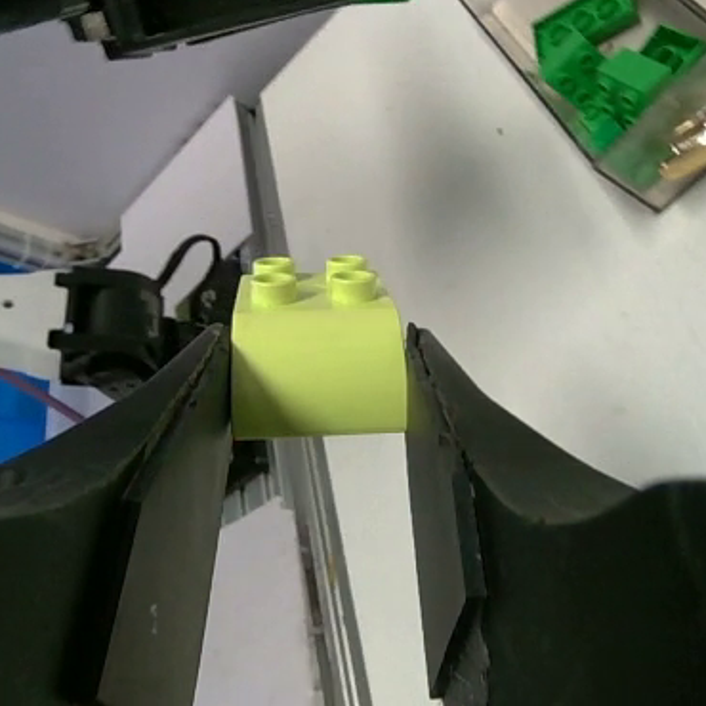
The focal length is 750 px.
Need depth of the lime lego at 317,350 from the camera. 13.6 cm
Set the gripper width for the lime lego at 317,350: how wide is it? 3.1 cm
